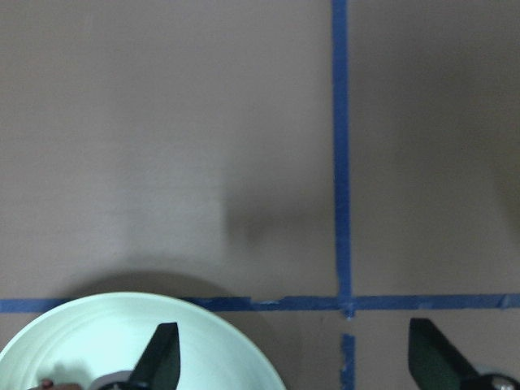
> How do I reposition the tool tip sideways and up or down so it's aimed at the plate at (93, 337)?
left 12.4 centimeters, down 4.5 centimeters
> In gripper-forward terms, how far away is the plate at (93, 337) from the tips?
about 8.1 centimeters
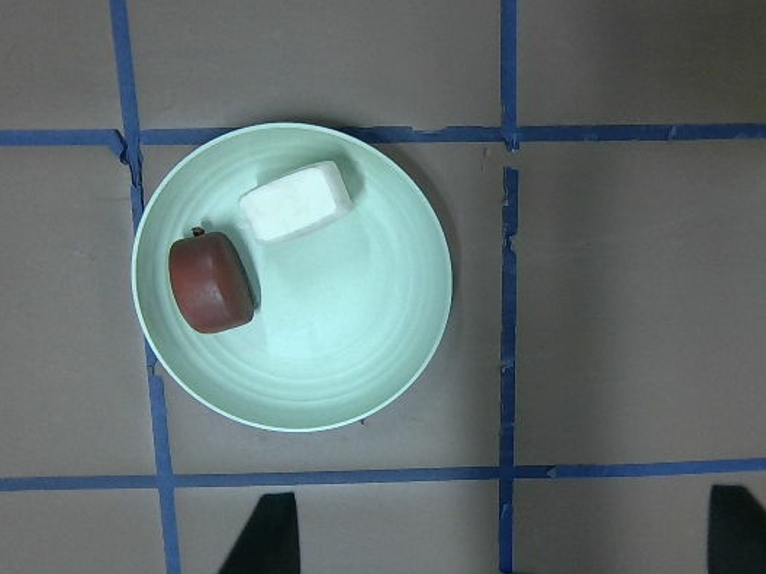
> How do I reposition the tool tip sideways and up or down so it's aimed at the plate at (353, 294)?
left 7.7 centimeters, up 0.6 centimeters
> In gripper-forward terms, how far away is the plate at (353, 294) from the tips?
about 29.4 centimeters
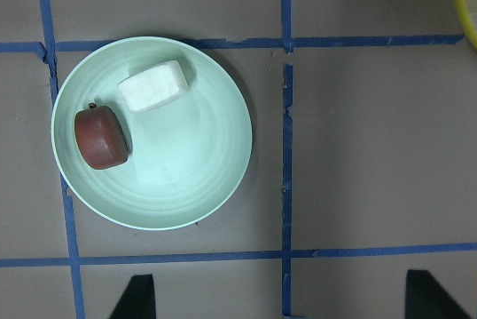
> How do I reposition the tool tip sideways and up or down so it's aimed at the plate at (188, 144)?
left 7.6 centimeters, up 1.7 centimeters
> In gripper-forward terms, how far away is the plate at (188, 144) from the tips?
about 28.5 centimeters
